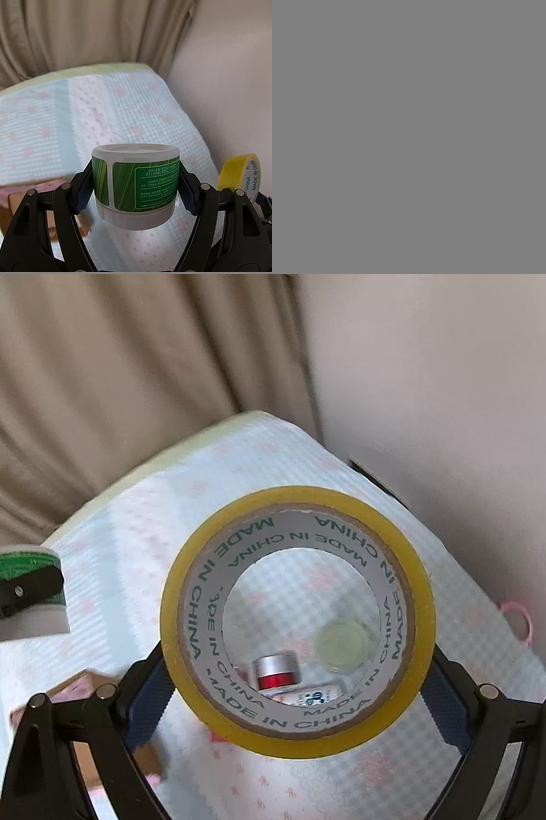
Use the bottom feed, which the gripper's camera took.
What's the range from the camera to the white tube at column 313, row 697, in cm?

28.3

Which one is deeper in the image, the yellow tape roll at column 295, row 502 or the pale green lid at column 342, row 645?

pale green lid

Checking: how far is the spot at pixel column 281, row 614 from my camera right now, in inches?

14.2

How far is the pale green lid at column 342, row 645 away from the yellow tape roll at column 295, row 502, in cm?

27.3

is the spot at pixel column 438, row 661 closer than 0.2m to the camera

yes

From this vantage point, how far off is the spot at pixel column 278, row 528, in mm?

97

